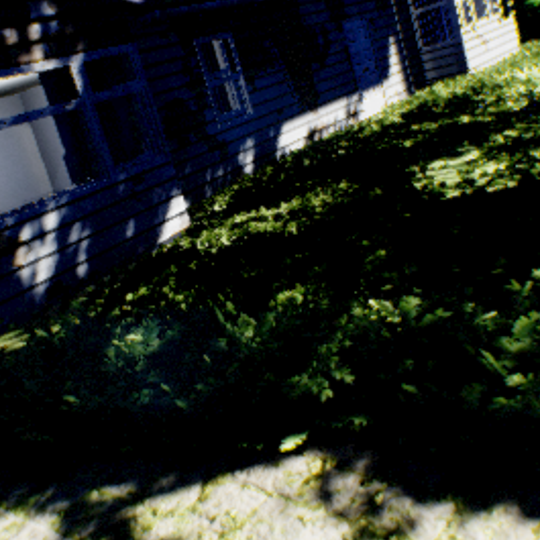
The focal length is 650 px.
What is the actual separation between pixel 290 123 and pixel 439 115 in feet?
9.27

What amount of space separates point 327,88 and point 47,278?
8.57 meters

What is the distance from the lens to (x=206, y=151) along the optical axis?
10.9 m

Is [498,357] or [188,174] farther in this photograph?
[188,174]

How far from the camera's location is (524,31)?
2407cm

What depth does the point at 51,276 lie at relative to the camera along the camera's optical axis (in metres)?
7.21

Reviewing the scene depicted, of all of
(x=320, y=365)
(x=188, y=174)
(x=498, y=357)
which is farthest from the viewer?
(x=188, y=174)

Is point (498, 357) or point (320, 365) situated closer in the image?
point (498, 357)

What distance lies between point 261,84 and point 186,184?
114 inches

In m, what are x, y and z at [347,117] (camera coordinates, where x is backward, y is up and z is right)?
(-14.40, 3.42, 1.64)

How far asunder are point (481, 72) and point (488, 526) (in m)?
15.1

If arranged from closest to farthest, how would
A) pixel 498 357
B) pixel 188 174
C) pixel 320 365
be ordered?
pixel 498 357 → pixel 320 365 → pixel 188 174

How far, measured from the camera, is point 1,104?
723 inches

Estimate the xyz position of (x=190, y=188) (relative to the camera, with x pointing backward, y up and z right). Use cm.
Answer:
(-1056, 137, -135)

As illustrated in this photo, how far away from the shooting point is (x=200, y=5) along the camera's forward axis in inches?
346

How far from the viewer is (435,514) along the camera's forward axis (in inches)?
137

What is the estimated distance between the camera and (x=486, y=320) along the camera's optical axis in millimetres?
4155

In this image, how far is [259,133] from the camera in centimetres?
1200

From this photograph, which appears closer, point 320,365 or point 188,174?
point 320,365

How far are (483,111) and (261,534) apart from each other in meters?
10.3

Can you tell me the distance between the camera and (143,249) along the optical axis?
27.2 feet

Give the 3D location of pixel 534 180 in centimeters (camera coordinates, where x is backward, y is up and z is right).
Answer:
(-734, 101, 283)

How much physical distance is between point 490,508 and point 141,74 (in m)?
6.73
